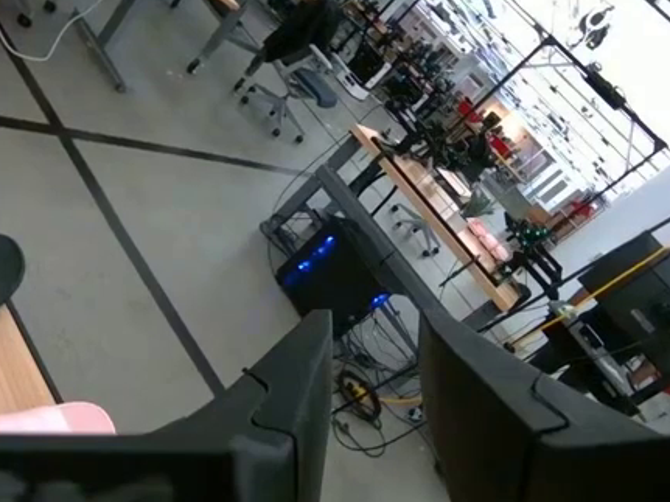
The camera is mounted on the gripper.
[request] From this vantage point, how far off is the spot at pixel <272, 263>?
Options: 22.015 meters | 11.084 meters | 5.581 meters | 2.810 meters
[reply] 2.810 meters
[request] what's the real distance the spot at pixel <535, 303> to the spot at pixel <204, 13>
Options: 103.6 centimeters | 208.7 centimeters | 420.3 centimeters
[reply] 420.3 centimeters
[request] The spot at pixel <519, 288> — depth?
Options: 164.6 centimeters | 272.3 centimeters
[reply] 272.3 centimeters
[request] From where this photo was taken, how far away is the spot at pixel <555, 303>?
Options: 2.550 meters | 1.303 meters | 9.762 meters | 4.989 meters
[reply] 2.550 meters
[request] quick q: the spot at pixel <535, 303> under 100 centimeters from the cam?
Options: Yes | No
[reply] No
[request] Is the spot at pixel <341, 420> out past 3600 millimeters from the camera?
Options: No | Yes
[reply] No
